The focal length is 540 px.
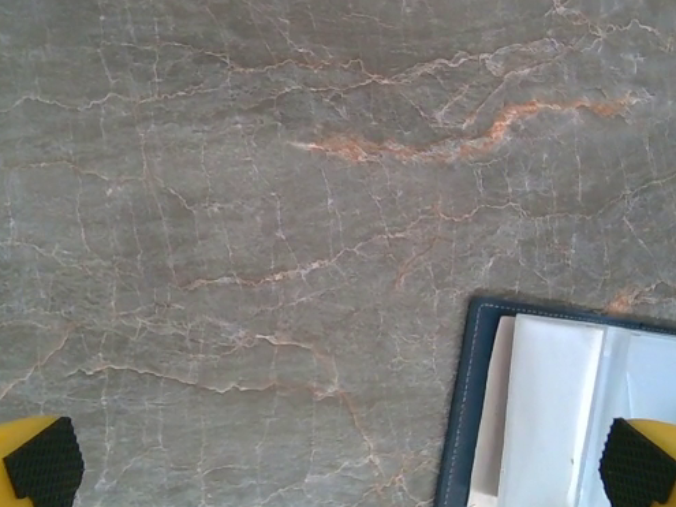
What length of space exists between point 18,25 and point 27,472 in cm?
16.5

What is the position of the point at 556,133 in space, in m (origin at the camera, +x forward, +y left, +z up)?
(0.257, -0.105, 0.058)

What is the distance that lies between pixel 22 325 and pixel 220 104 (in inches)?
4.25

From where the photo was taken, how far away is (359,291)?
229mm

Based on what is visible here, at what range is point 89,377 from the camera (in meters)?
0.20

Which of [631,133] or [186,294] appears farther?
[631,133]

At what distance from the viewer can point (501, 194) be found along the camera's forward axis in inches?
9.79

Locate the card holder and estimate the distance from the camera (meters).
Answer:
(463, 422), 0.244 meters

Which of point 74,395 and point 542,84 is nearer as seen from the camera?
point 74,395

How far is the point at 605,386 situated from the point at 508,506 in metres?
0.07

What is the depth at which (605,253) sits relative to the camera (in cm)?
27.0

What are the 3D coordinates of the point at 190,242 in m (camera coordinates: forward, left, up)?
(0.206, 0.057, 0.004)

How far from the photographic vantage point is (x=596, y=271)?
269 mm

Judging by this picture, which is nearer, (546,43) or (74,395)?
(74,395)

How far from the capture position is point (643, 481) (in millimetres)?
83

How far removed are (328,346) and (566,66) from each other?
0.573ft

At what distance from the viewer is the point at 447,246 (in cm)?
24.1

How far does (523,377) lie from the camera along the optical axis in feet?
0.81
